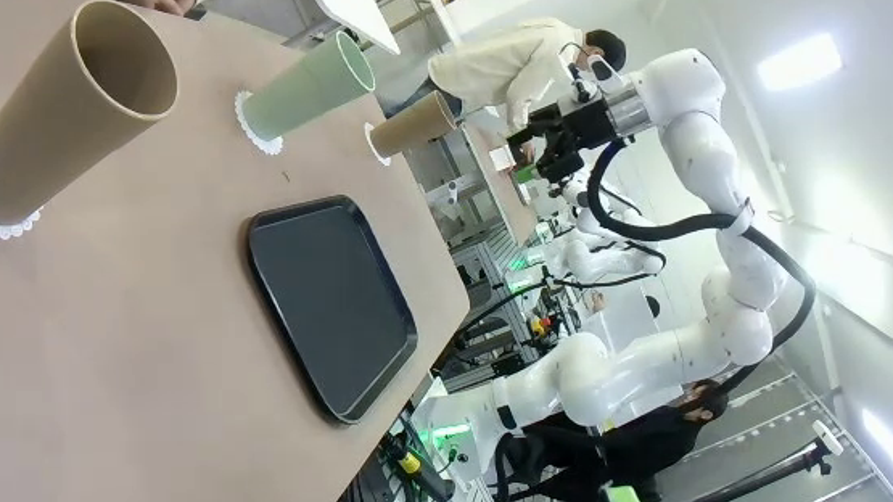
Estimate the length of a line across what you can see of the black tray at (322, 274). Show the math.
Physical span ≈ 26.1 cm
Edges: (289, 207), (381, 390)
Span in the image = √((381 − 289)² + (390 − 207)²) = 205 px
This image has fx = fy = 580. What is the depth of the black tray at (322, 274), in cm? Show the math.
Distance = focal length × physical span / span in the image = 580 × 26.1 / 205 = 73.8 cm
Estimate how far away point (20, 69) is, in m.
0.375
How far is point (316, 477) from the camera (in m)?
0.560
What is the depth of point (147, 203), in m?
0.483
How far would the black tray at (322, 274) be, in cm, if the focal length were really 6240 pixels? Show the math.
Distance = focal length × physical span / span in the image = 6240 × 26.1 / 205 = 794.5 cm
